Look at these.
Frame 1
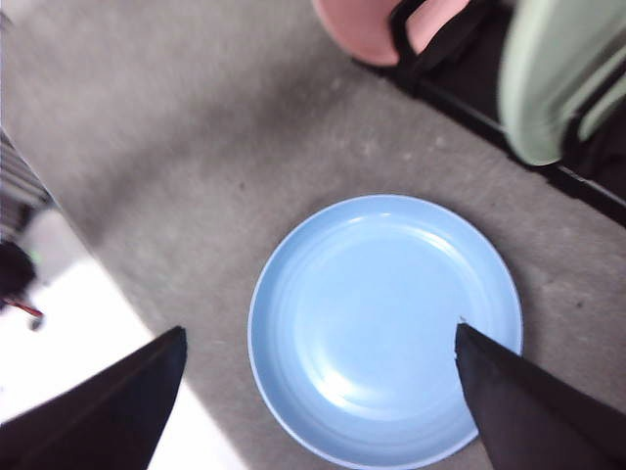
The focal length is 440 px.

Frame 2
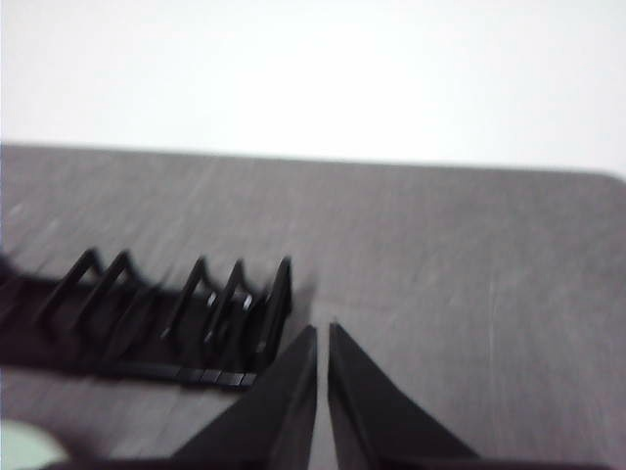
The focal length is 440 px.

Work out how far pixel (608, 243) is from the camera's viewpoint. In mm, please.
It's 621 millimeters away.
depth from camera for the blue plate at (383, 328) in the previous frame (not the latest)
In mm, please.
Close to 336 millimeters.
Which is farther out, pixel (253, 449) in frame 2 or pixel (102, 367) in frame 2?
pixel (102, 367) in frame 2
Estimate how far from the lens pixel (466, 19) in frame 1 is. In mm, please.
That's 399 millimeters.
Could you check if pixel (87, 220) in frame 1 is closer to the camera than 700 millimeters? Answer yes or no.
Yes
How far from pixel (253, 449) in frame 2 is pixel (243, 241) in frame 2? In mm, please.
~558 millimeters
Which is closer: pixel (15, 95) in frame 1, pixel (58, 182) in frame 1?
Pretty sure it's pixel (58, 182) in frame 1.
